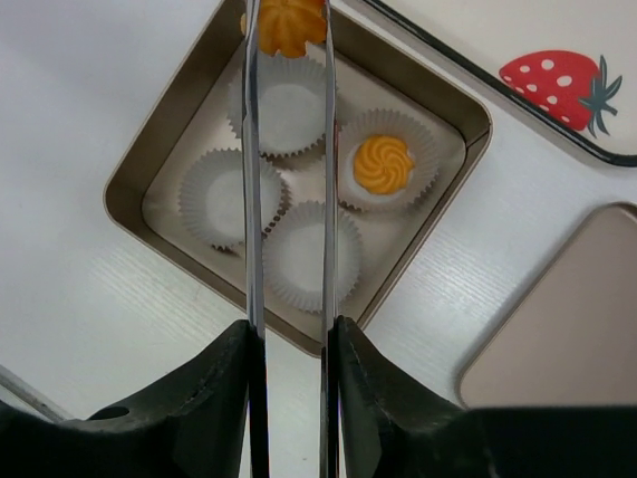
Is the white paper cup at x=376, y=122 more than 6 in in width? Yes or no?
no
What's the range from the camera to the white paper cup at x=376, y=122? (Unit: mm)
around 299 mm
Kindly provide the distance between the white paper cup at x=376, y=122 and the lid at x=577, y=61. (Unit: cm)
around 14.8 cm
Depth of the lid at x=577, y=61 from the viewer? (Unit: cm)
around 30.3 cm
